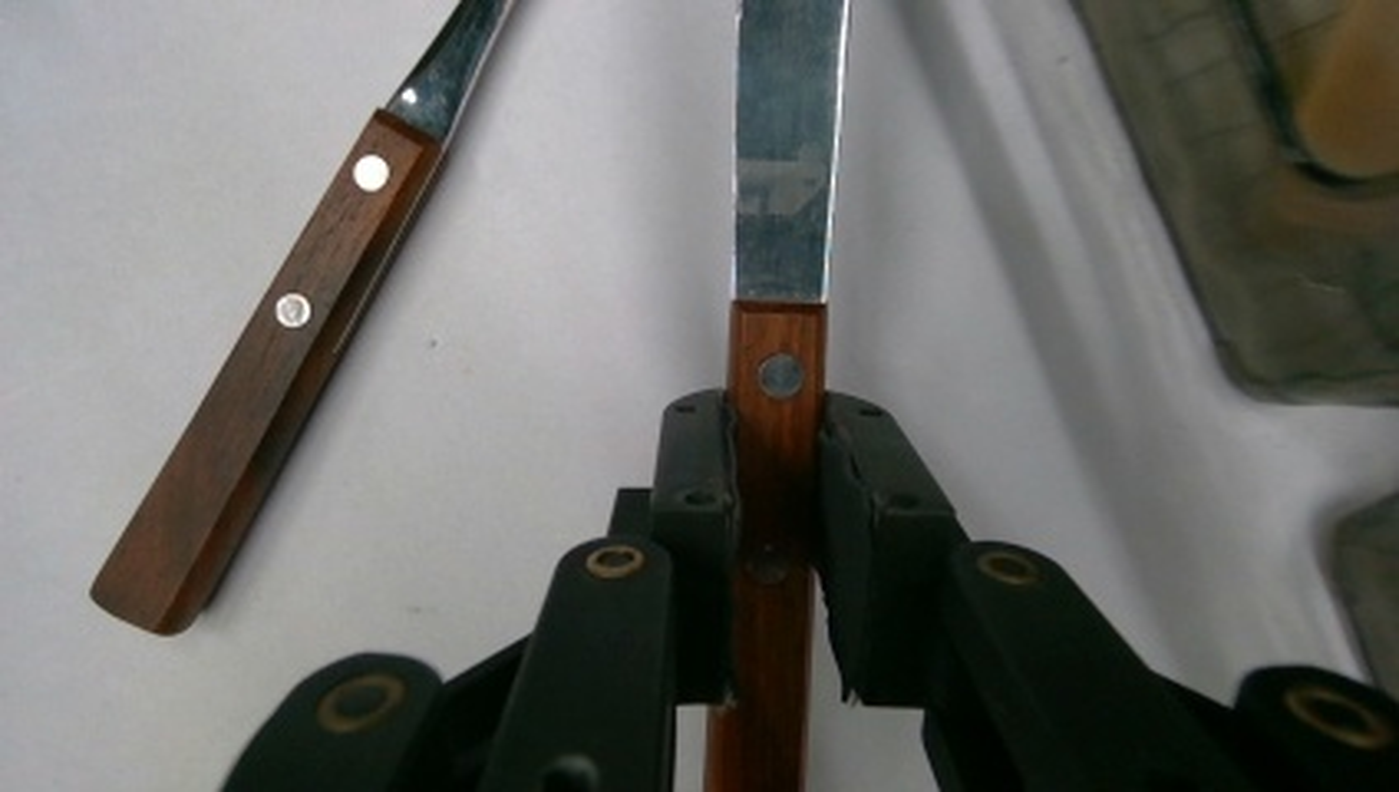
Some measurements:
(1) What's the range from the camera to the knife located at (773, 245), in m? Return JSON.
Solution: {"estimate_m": 0.08}
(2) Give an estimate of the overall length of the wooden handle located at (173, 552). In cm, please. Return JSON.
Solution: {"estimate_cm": 9}
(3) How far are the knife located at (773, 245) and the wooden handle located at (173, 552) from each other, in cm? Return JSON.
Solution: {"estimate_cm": 11}
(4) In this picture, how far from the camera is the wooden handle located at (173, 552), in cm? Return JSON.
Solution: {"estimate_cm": 12}
